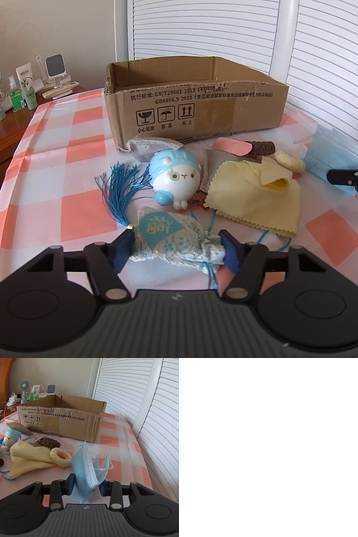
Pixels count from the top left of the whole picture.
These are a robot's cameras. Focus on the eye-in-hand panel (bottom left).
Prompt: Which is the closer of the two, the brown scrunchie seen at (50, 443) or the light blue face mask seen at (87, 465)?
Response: the light blue face mask

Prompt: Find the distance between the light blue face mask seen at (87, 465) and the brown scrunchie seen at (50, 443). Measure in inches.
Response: about 4.7 in

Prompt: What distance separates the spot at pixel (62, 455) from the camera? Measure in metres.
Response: about 0.204 m

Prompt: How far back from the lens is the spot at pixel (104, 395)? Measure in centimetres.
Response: about 76.3 cm

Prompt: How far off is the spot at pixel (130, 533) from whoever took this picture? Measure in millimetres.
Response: about 33 mm

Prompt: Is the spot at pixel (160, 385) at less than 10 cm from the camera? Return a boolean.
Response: false

